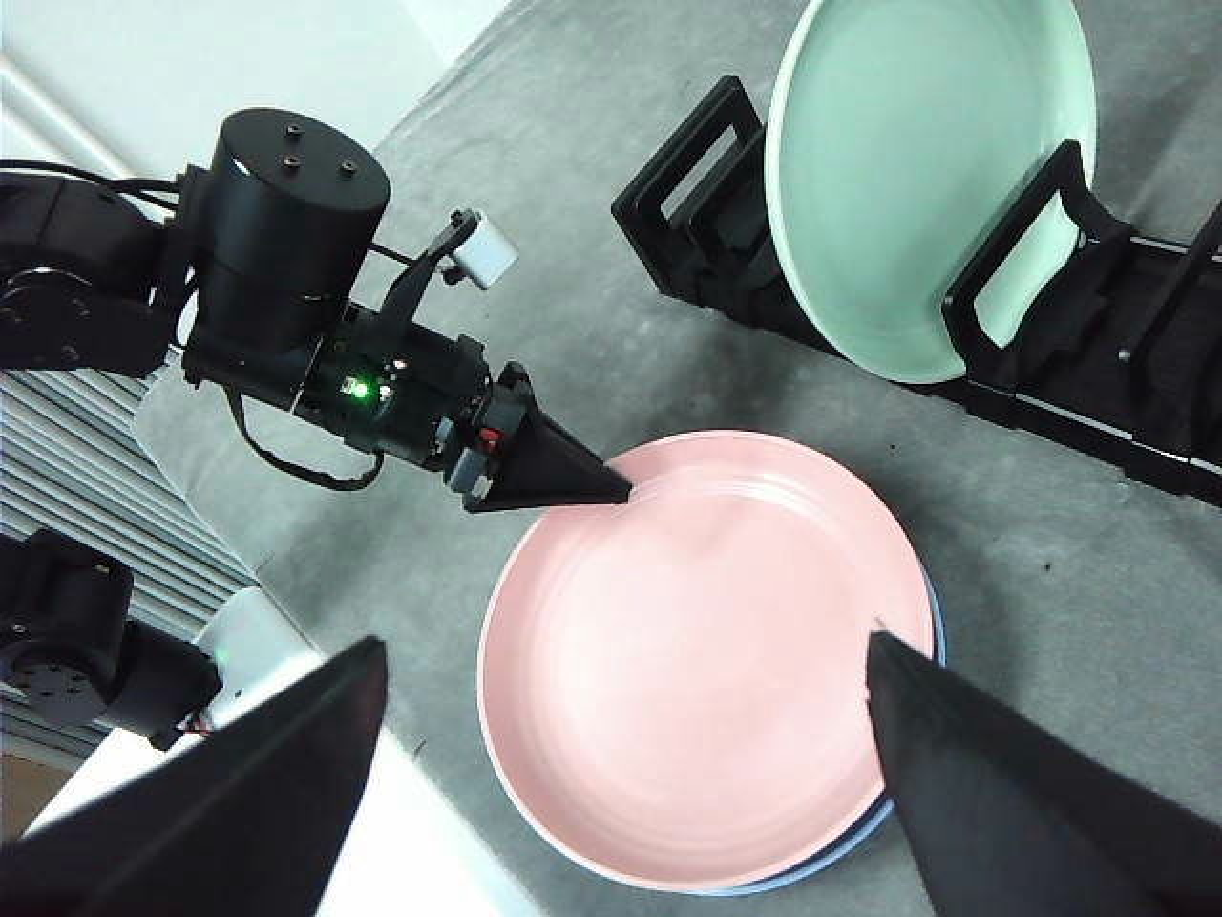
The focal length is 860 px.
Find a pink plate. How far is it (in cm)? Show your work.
Position in the image: (707, 652)
Opposite edges: (626, 883), (782, 440)
Size in the image = √((782 − 626)² + (883 − 440)²) = 470 px
Real size ≈ 20.7 cm
Distance = focal length × real size / size in the image = 860 × 20.7 / 470 = 37.9 cm
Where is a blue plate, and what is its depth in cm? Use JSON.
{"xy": [821, 860], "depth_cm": 33.5}
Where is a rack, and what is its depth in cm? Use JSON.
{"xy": [1070, 365], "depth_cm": 41.0}
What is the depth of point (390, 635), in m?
0.529
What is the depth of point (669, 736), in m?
0.397
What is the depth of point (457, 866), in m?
0.427
